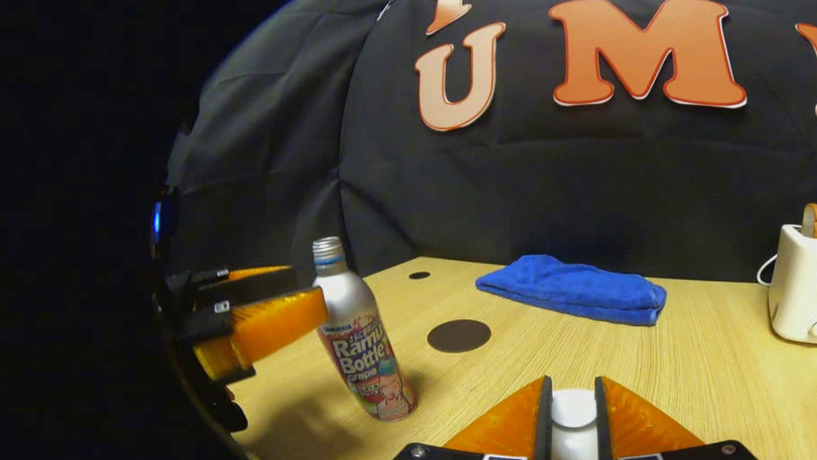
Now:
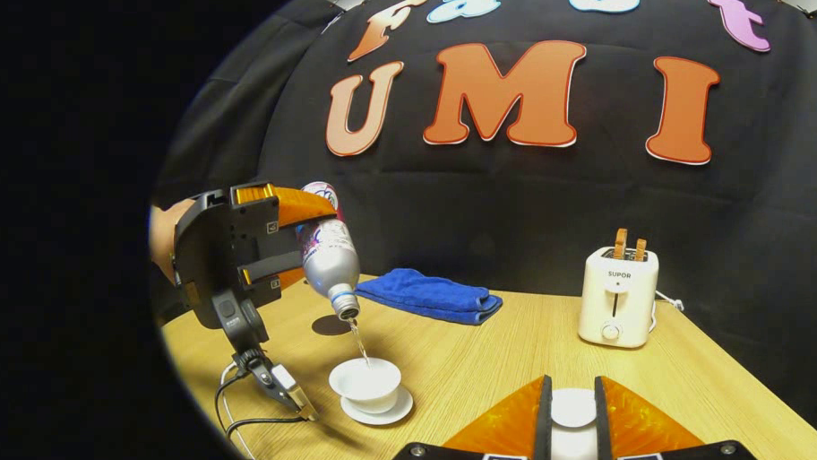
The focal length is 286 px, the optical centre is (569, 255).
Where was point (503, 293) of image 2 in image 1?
[663, 282]
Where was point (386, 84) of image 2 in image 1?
[488, 47]
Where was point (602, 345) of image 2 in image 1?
[803, 344]
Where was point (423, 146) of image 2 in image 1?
[553, 110]
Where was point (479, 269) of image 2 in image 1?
[628, 253]
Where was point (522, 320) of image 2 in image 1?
[700, 317]
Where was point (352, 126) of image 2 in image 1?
[453, 97]
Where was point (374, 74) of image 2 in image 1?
[468, 40]
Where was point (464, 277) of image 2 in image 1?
[610, 262]
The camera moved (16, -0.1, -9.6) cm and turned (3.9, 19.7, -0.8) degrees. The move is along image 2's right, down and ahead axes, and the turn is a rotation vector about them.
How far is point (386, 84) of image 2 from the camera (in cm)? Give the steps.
Match in image 1: (488, 47)
Lens distortion: too large to triangulate
Depth by eye ≈ 53.2 cm
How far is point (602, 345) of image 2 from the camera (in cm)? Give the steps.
Match in image 1: (803, 344)
Lens distortion: too large to triangulate
Depth by eye ≈ 47.9 cm
